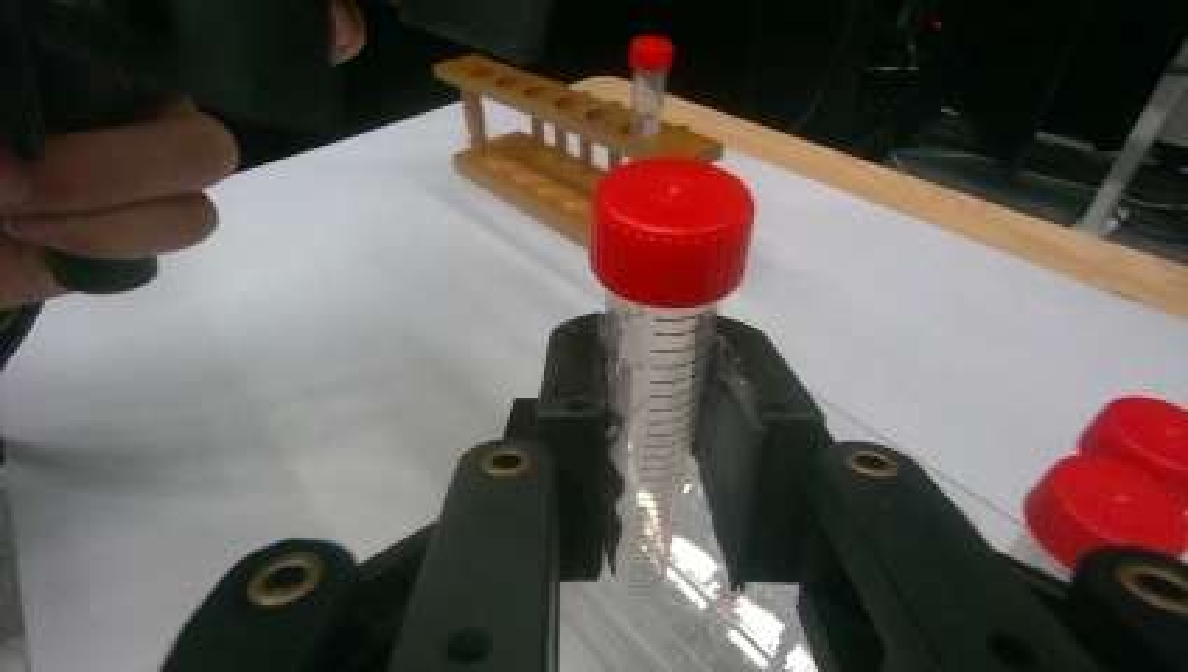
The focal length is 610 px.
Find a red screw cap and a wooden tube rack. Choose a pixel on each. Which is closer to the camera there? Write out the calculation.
Red screw cap: at (1136, 432), depth ≈ 11.5 cm
Wooden tube rack: at (539, 166), depth ≈ 46.4 cm
Comparison: 11.5 < 46.4
Answer: red screw cap
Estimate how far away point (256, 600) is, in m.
0.06
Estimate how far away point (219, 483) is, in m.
0.27
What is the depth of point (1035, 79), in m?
1.36
